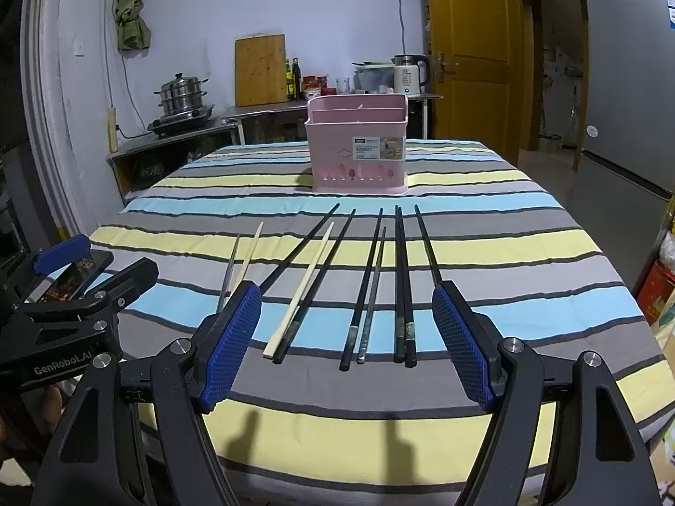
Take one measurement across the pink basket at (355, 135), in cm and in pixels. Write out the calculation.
Physical size ≈ 13.7 cm
Edges: (308, 143), (404, 144)
Size in the image = √((404 - 308)² + (144 - 143)²) = 96 px
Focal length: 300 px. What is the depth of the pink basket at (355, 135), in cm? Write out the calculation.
Distance from the camera = focal length · physical size / size in the image = 300 · 13.7 / 96 = 42.8 cm
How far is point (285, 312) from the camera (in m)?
0.24
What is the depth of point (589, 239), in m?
0.27
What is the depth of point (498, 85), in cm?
171.9
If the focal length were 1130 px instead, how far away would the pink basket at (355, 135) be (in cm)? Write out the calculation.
Distance from the camera = focal length · physical size / size in the image = 1130 · 13.7 / 96 = 161.3 cm
